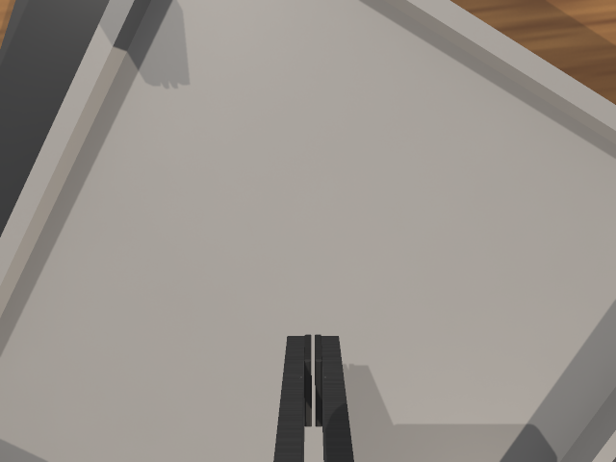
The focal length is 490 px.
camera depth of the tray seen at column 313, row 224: 20.2 centimetres.
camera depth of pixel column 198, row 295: 20.7 centimetres.
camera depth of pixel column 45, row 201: 19.0 centimetres.
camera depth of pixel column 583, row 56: 19.4 centimetres.
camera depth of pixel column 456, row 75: 19.1 centimetres.
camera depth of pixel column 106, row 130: 19.4 centimetres.
